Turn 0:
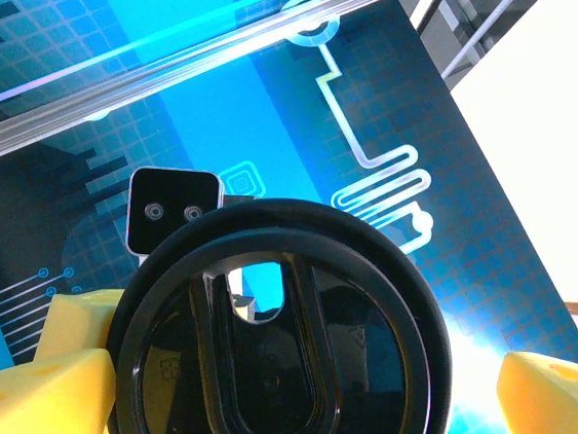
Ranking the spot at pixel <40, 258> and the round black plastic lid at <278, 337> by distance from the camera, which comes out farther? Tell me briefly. Farther: the spot at pixel <40, 258>
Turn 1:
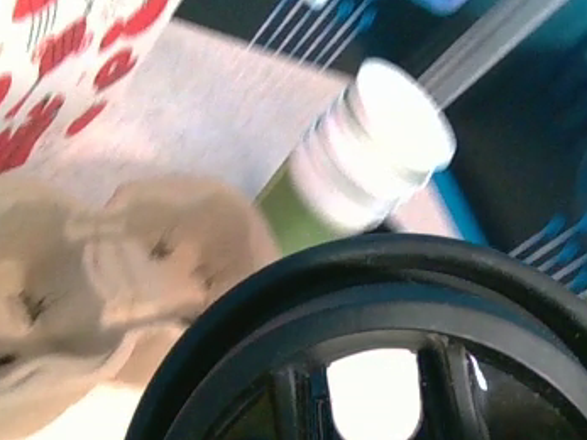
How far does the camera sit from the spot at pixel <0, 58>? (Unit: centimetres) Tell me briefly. Depth: 30.8 centimeters.
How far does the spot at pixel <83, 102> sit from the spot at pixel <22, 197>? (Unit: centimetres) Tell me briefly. My estimate is 15.9 centimeters.
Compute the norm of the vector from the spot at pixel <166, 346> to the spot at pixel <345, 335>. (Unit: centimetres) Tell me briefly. Somewhere around 26.9 centimeters.
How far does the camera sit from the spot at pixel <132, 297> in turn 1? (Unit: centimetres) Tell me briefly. Roughly 33.1 centimeters from the viewpoint.
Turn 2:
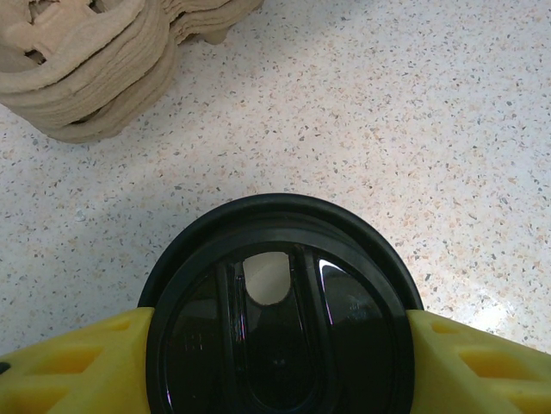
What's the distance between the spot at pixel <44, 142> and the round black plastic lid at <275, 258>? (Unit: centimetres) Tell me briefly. Roughly 24.8 centimeters in a straight line.
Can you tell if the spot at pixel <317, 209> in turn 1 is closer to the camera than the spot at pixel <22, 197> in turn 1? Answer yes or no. No.
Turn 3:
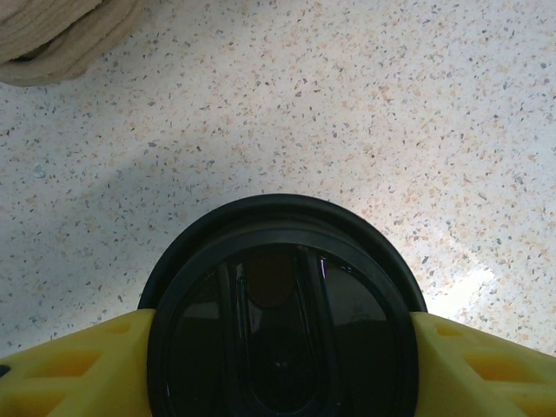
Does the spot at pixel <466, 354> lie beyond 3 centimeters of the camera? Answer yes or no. Yes.
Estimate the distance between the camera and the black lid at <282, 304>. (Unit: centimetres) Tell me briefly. The black lid at <282, 304> sits about 8.8 centimeters away.
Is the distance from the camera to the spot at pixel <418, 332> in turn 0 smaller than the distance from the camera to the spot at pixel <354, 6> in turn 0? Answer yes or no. Yes.
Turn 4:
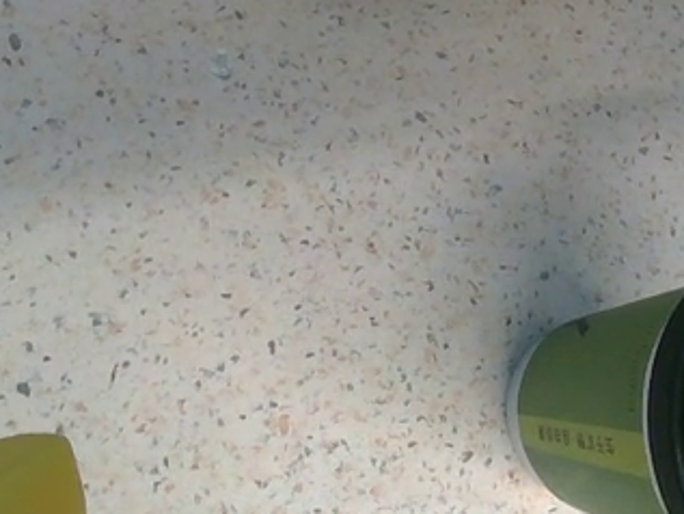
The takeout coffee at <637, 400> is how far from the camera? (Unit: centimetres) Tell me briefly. It's 20.4 centimeters away.
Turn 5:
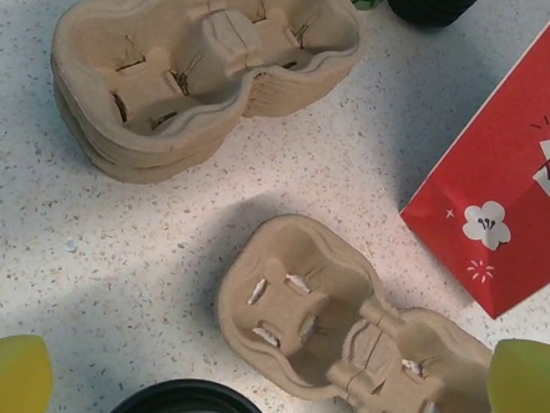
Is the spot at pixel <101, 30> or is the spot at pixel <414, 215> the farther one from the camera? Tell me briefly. The spot at pixel <414, 215> is further away.
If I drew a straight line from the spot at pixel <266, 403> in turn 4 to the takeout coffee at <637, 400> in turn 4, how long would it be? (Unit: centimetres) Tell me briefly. Close to 11.9 centimeters.
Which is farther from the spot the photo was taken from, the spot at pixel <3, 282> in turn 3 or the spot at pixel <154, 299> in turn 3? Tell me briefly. The spot at pixel <3, 282> in turn 3 is more distant.
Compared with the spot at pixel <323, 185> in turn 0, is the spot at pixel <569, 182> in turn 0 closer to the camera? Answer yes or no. No.
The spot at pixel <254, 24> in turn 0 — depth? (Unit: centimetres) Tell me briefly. 77.8 centimeters, roughly.
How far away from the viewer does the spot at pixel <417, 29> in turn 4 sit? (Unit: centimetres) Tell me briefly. About 30.6 centimeters.
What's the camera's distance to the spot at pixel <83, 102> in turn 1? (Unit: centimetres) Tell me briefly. I'd say 46.6 centimeters.
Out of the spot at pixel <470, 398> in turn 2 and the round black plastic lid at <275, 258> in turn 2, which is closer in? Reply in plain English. The spot at pixel <470, 398> in turn 2, by the look of it.
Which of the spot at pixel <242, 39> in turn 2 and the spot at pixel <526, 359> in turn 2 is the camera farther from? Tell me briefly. The spot at pixel <242, 39> in turn 2 is more distant.
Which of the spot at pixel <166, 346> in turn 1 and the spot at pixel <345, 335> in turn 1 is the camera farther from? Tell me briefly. The spot at pixel <166, 346> in turn 1 is farther.
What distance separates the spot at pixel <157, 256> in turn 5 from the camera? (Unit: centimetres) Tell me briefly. I'd estimate 33.3 centimeters.
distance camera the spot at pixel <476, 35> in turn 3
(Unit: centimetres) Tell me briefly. Close to 21.8 centimeters.
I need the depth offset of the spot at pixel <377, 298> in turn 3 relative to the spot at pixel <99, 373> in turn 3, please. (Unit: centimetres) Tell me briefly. That's about 2.1 centimeters.
